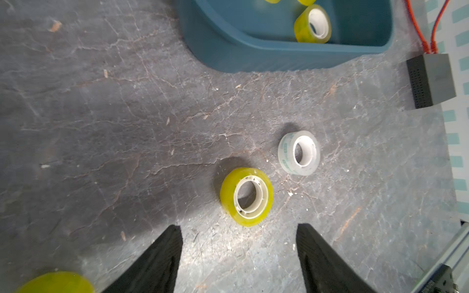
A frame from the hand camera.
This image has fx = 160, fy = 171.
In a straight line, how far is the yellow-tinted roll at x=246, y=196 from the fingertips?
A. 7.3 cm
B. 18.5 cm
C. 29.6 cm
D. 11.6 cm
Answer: A
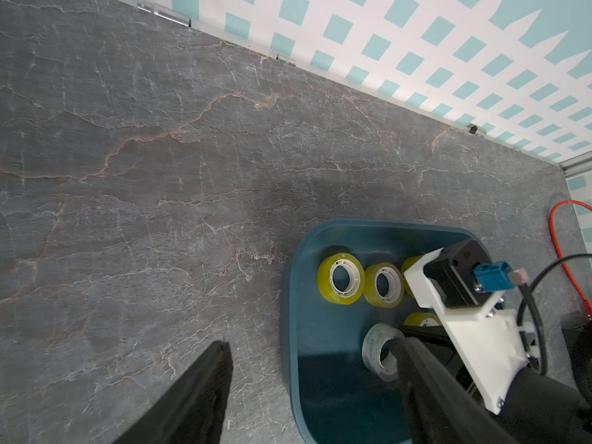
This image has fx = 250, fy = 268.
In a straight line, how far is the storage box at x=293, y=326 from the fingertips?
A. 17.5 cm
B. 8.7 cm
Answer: B
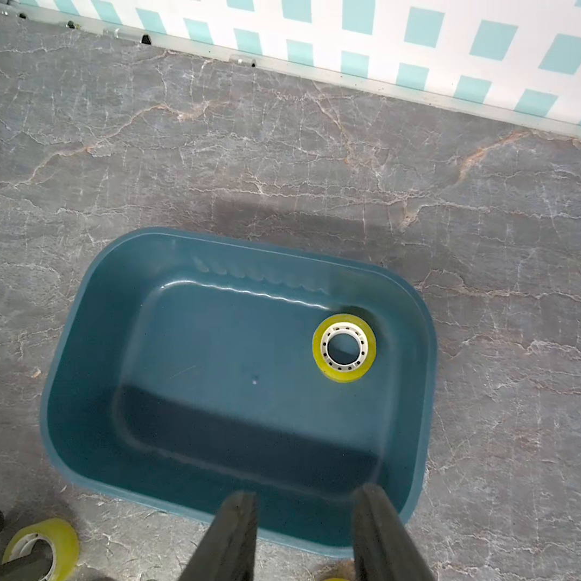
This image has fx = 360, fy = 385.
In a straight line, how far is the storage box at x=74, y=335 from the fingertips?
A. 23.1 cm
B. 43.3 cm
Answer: A
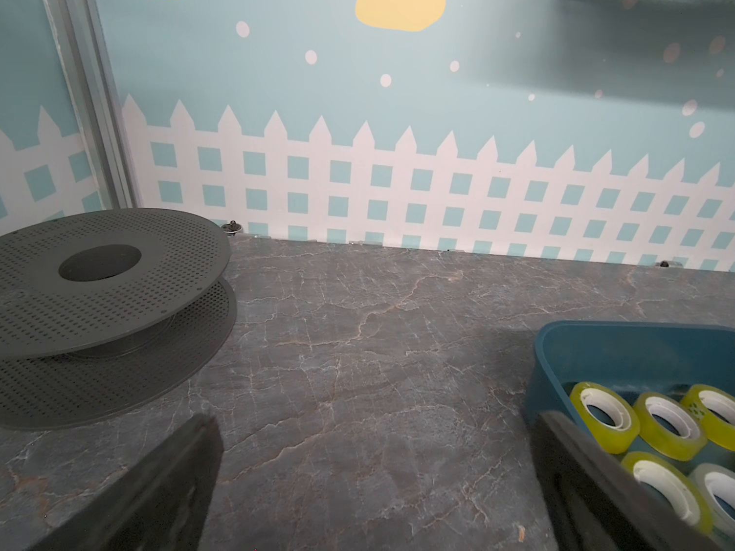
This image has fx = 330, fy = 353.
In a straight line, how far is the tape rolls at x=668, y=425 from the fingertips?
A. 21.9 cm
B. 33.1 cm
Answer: B
